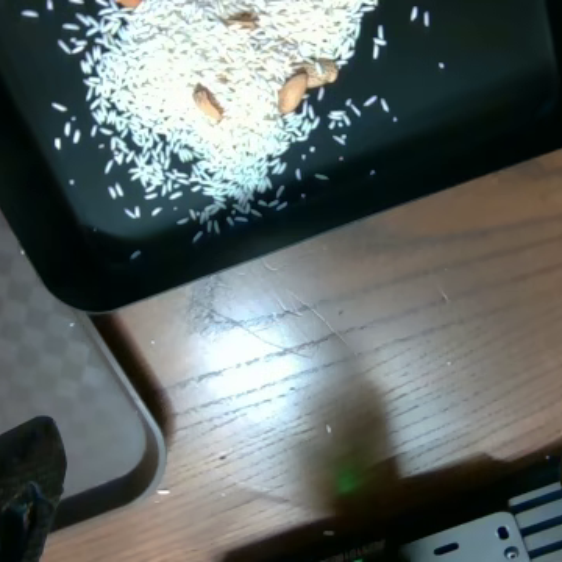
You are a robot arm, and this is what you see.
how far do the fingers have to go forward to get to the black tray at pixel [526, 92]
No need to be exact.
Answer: approximately 0.19 m
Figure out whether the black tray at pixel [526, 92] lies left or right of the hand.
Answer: right
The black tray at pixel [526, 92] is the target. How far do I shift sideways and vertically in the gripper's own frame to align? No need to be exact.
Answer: right by 0.11 m; up by 0.05 m
